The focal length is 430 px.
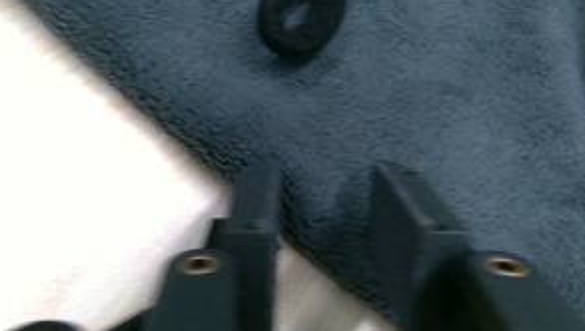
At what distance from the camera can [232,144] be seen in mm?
103

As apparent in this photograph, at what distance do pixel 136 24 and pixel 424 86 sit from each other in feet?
0.282

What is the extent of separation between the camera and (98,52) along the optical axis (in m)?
0.116

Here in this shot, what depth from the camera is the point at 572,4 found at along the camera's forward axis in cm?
17.3

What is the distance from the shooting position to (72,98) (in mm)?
126

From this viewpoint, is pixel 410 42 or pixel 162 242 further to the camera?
pixel 410 42

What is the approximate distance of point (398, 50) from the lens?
142 millimetres

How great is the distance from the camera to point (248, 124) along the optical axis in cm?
10.8

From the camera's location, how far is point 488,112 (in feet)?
0.431

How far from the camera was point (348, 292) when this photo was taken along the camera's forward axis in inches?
3.57

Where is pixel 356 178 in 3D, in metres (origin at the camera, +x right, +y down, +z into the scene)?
(0.015, 0.003, 0.105)

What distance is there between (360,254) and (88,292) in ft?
0.209

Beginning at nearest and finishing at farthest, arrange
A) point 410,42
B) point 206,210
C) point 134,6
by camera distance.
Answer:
point 206,210, point 134,6, point 410,42

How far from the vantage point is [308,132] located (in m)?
0.112

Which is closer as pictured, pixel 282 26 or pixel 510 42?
pixel 282 26

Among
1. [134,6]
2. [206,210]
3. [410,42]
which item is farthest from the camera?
[410,42]

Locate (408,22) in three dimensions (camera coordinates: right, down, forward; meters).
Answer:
(0.040, -0.050, 0.152)

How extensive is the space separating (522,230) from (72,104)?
125 millimetres

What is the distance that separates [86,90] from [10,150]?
26 millimetres

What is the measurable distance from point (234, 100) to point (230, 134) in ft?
0.039

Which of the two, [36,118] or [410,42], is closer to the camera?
[36,118]

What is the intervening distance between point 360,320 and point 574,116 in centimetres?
9.5

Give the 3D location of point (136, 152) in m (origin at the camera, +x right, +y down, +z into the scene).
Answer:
(-0.043, -0.004, 0.120)
